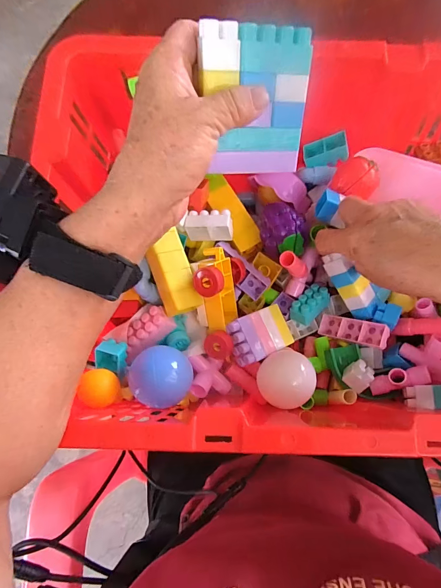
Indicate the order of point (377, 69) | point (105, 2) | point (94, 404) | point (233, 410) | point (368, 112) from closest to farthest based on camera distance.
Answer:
point (233, 410), point (94, 404), point (377, 69), point (368, 112), point (105, 2)

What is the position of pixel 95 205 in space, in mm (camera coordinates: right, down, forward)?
(-69, -47, 207)

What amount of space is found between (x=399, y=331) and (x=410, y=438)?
0.509 ft

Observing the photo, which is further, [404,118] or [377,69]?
[404,118]

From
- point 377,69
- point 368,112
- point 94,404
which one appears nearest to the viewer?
point 94,404

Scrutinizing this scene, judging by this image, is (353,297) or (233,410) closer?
(233,410)

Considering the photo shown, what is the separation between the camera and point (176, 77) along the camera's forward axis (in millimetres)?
220

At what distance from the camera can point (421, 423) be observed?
212 millimetres

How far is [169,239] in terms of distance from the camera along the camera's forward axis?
0.332m

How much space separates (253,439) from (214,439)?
27 millimetres

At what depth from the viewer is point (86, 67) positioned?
34.5 cm

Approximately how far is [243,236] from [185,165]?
0.596 feet

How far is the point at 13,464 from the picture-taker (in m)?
0.186

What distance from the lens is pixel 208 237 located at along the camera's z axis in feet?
1.249

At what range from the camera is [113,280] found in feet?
0.691

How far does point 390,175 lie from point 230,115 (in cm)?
21.7

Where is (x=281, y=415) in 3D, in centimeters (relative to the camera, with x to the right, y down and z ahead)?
(6.5, 13.0, 32.9)

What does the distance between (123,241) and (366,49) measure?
28.7cm

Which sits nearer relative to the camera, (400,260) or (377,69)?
(400,260)

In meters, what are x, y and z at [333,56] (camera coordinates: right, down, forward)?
(0.106, -0.209, 0.336)

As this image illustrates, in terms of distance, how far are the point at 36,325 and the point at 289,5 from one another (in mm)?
615

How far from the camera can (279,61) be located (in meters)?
0.238

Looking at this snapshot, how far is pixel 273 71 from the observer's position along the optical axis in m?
0.240
